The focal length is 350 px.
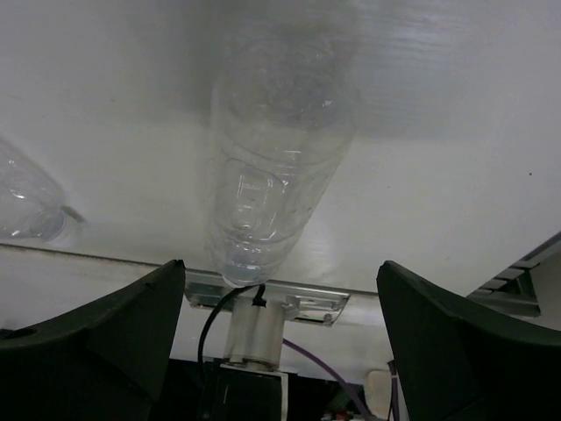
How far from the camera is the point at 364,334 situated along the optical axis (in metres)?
0.514

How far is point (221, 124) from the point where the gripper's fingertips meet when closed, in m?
0.099

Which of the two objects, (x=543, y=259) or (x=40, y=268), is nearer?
(x=543, y=259)

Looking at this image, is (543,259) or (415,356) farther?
(543,259)

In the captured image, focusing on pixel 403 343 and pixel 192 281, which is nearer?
pixel 403 343

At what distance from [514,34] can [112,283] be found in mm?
483

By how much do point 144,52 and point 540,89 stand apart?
0.191m

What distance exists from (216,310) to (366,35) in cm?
34.5

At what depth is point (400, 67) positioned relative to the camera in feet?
0.524

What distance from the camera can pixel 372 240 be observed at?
0.295m

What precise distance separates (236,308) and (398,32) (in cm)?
33.1

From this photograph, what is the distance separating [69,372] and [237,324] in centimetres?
33.6

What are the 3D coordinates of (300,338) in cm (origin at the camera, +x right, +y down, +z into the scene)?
(2.2, 20.5, 57.2)

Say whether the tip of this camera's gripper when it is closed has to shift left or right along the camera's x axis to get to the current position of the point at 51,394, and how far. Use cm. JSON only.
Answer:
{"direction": "left", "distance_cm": 4.1}

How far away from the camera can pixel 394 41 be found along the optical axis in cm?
15.0

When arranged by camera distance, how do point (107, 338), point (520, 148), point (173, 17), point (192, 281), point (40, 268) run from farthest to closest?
point (40, 268) > point (192, 281) > point (520, 148) > point (173, 17) > point (107, 338)

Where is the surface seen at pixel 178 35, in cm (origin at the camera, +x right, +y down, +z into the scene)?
(-5.0, -8.3, 15.9)

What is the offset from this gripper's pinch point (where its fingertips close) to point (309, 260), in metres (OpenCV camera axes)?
(0.025, 0.023, 0.192)

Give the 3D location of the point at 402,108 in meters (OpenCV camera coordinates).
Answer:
(0.060, -0.055, 0.179)

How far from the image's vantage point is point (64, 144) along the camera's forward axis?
0.768 ft

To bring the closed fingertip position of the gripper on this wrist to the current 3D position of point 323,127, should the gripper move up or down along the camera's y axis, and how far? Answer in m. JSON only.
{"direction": "up", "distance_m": 0.071}

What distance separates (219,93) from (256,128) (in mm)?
29

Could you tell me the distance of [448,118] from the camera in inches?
7.12

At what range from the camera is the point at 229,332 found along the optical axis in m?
0.396

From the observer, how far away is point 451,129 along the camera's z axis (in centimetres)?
18.6

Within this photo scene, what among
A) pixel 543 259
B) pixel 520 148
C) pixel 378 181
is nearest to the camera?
pixel 520 148

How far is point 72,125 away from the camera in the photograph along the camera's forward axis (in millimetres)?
218
